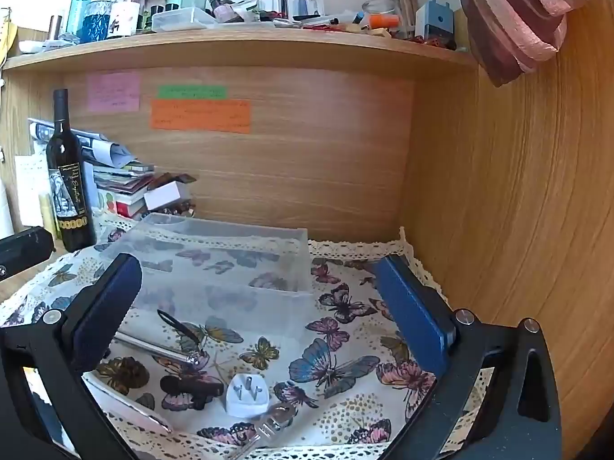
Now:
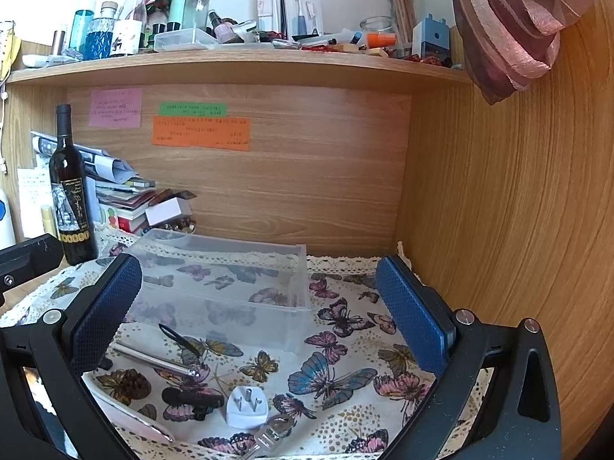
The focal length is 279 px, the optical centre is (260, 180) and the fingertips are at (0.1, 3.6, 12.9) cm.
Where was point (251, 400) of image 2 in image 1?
[251, 388]
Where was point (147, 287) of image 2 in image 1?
[146, 273]
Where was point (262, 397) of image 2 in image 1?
[262, 385]
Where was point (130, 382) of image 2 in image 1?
[127, 371]
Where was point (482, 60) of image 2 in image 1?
[489, 40]
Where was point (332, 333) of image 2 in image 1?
[333, 319]
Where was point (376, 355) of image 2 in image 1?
[379, 342]
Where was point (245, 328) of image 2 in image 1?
[245, 313]
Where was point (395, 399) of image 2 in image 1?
[398, 388]
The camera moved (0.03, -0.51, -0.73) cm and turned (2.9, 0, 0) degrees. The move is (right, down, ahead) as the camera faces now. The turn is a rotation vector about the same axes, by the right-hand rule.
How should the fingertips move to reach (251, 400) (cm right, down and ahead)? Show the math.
Same point in image 1: (251, 388)
Lens distortion: too large to triangulate
Depth ≈ 18.0 cm
Right of the camera ≈ -0.8 cm
Down from the camera ≈ 18.5 cm
From the fingertips = (right, down, depth) - fingertips = (-0.8, 18.5, 18.0) - (0.1, 3.6, 12.9) = (-0.9, 14.9, 5.1) cm
Between the fingers? no
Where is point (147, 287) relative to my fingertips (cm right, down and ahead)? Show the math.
Same point in image 1: (146, 273)
Lens distortion: too large to triangulate
Depth ≈ 26.9 cm
Right of the camera ≈ -12.3 cm
Down from the camera ≈ 11.7 cm
From the fingertips = (right, down, depth) - fingertips = (-12.3, 11.7, 26.9) - (0.1, 3.6, 12.9) = (-12.4, 8.1, 14.0) cm
Between the fingers? no
